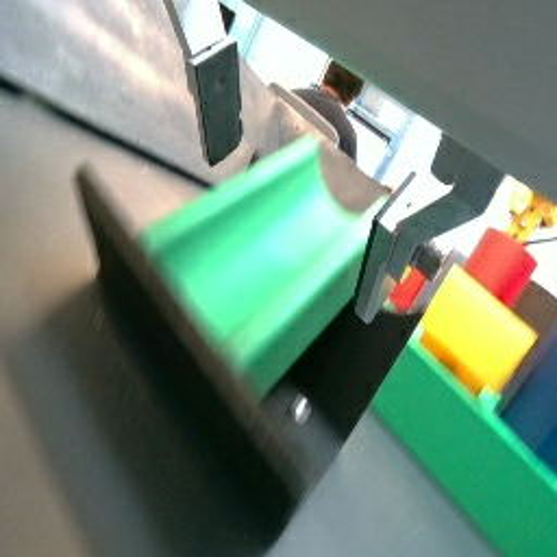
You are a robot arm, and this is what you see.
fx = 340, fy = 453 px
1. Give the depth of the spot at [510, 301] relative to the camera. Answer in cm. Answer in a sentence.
Seen from the camera, the spot at [510, 301] lies at a depth of 29.8 cm.
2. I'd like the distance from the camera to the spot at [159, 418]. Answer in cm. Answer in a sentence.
In this image, the depth of the spot at [159, 418] is roughly 12.3 cm.
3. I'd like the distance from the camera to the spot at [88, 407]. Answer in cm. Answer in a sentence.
The spot at [88, 407] has a depth from the camera of 10.8 cm.
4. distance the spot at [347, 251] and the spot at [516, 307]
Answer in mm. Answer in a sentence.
Taking depth into account, the spot at [347, 251] and the spot at [516, 307] are 336 mm apart.
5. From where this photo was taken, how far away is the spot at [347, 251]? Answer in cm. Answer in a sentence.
The camera is separated from the spot at [347, 251] by 14.0 cm.
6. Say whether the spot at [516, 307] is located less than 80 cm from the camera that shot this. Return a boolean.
True
